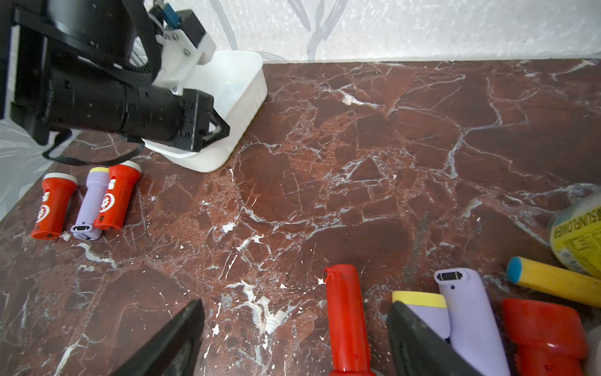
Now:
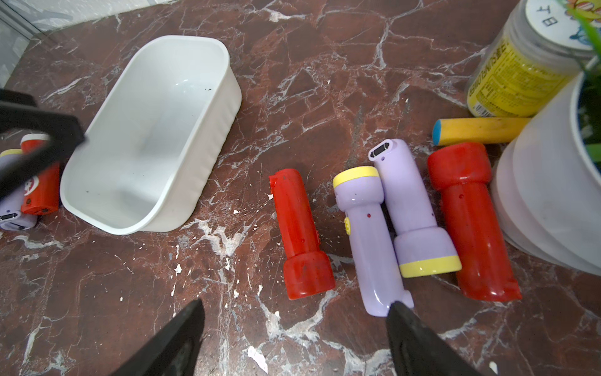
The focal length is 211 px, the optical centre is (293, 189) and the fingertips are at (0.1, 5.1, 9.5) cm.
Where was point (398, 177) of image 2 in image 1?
[469, 317]
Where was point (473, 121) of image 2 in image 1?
[563, 274]
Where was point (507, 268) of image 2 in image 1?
out of view
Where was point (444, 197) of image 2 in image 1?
[523, 356]
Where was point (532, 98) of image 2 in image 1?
out of view
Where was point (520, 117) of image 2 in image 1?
out of view
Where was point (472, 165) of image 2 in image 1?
[564, 335]
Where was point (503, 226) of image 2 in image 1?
out of view
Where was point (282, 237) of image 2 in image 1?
[330, 337]
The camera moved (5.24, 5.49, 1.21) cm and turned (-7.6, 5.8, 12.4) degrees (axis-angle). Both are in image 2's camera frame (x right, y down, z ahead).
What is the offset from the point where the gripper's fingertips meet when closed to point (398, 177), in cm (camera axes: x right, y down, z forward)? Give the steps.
Match in image 1: (469, 317)
Lens distortion: small, but non-square pixels can throw off triangulation
Depth: about 20.0 cm
Right of the camera = (x - centre x) * depth / focal length = (398 - 293) * 20.0 / 211 = 10.0 cm
Down from the camera = (y - centre y) * depth / focal length = (177 - 189) * 20.0 / 211 = -1.1 cm
Offset = (right, down, depth) - fingertips = (10.0, -1.1, 20.0) - (0.1, 5.1, 9.5) = (9.9, -6.2, 10.5) cm
Between the fingers? no
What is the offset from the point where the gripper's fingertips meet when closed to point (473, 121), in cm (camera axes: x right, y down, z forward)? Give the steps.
Match in image 1: (563, 274)
Lens distortion: small, but non-square pixels can throw off triangulation
Depth: about 20.8 cm
Right of the camera: about 17.8 cm
Down from the camera: about -6.3 cm
Offset = (right, down, depth) - fingertips = (17.8, -6.3, 20.8) - (0.1, 5.1, 9.5) = (17.7, -11.4, 11.3) cm
Between the fingers? no
